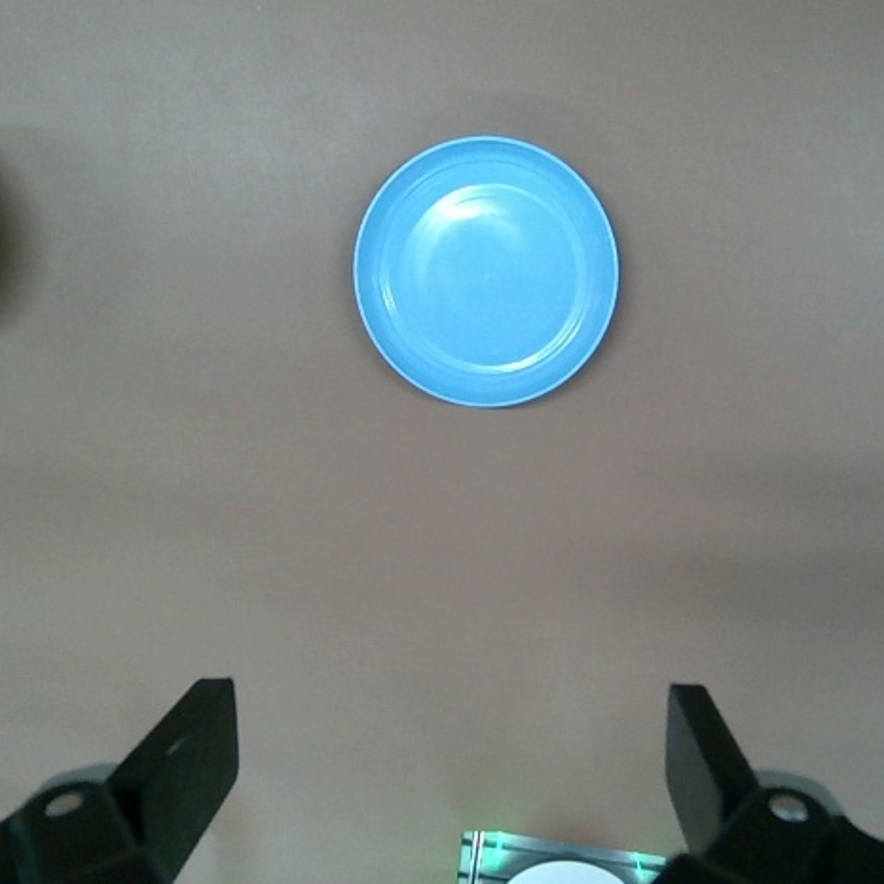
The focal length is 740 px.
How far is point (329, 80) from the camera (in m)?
0.547
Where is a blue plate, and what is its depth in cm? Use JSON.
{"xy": [488, 268], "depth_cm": 55.8}
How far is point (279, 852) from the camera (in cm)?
68.5
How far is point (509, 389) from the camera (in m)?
0.570
